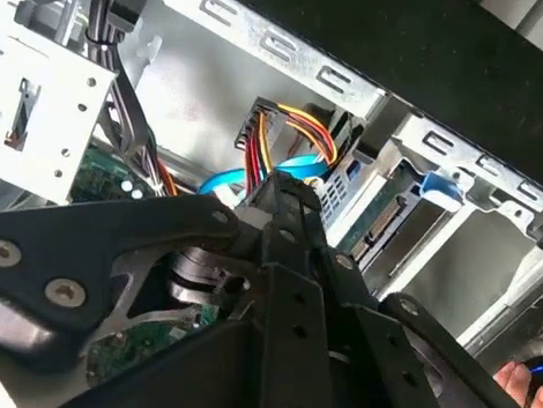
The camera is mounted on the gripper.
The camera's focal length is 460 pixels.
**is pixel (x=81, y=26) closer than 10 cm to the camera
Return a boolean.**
false

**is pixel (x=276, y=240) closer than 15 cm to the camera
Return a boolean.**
true

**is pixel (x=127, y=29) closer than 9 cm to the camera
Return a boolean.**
false

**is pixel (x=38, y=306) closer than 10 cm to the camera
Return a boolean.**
true

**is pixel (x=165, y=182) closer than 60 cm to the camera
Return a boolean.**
true

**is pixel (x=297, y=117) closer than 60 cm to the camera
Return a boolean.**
true

